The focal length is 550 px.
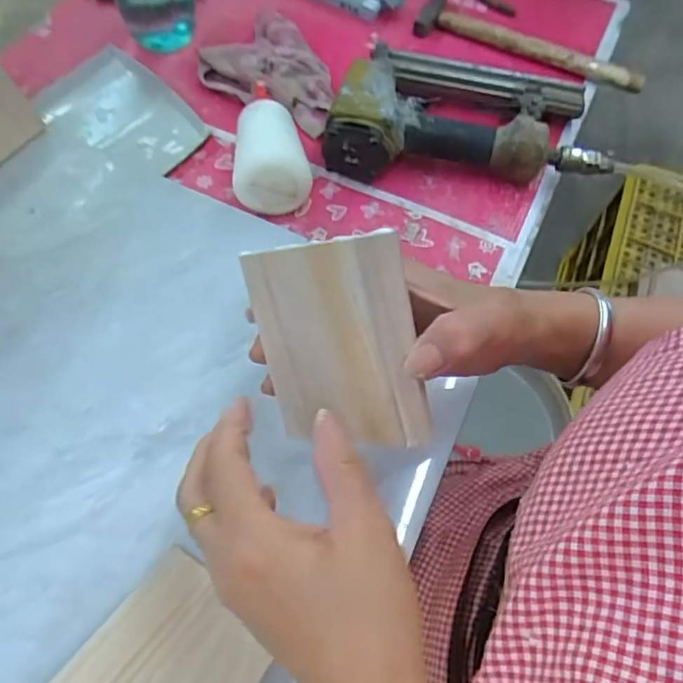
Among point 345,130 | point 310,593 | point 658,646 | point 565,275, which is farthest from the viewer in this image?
point 565,275

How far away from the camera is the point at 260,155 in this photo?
44.2cm

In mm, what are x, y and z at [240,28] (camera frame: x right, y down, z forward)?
(-111, -344, 609)

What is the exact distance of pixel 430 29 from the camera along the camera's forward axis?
1.993 ft

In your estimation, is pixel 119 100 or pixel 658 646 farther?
pixel 119 100

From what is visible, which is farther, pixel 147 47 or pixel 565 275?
pixel 565 275

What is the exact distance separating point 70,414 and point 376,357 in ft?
0.768

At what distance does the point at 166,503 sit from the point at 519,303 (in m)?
0.252

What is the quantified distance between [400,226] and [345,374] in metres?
0.242

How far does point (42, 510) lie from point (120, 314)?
0.145 metres

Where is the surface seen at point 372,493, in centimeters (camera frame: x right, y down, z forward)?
(1.3, 6.6, 24.2)

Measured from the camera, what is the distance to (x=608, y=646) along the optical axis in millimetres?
167

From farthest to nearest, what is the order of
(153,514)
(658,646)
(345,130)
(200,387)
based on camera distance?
(345,130) > (200,387) > (153,514) > (658,646)

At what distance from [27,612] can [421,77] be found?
0.538m

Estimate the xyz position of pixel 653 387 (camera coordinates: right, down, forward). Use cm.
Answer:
(12.1, 1.8, 21.4)

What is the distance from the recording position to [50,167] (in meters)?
0.485

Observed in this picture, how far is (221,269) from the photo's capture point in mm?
438

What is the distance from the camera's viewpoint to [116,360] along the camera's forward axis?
0.399 meters

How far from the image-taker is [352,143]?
47.0 cm

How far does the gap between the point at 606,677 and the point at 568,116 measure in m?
0.511

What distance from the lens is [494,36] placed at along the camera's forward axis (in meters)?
0.612

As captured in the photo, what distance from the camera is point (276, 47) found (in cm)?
56.1
